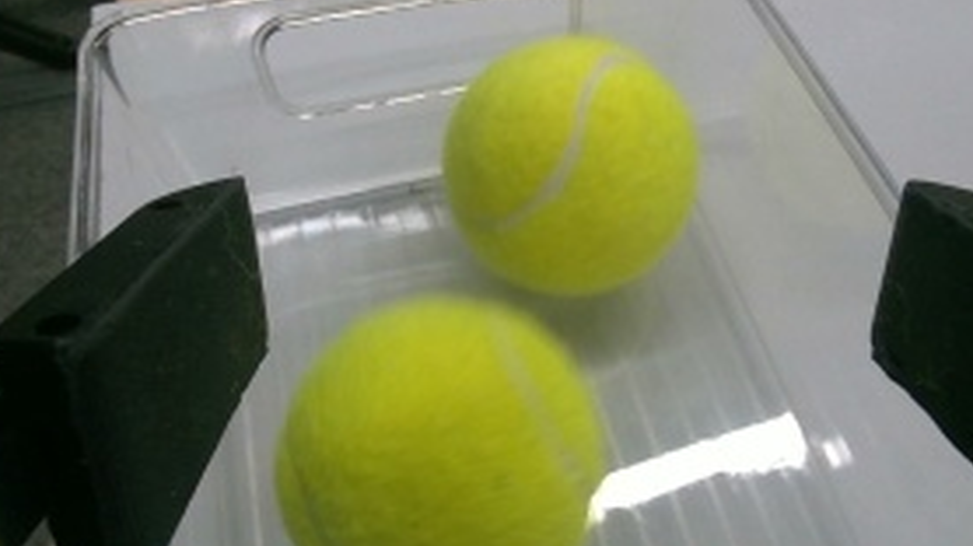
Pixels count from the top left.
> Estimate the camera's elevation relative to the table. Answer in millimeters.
191 mm.
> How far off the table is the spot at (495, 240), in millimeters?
39 mm.
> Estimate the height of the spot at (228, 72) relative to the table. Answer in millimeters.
49 mm.
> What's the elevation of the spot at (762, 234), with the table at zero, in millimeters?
0 mm.
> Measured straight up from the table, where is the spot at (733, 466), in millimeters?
0 mm.
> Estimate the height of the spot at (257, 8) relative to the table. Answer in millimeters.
67 mm.
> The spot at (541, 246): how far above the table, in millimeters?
42 mm.
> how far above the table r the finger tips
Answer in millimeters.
102 mm.
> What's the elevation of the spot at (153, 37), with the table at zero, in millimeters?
67 mm.
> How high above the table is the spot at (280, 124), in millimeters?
21 mm.
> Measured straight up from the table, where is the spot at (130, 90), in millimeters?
55 mm.
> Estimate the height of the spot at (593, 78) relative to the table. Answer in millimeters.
65 mm.
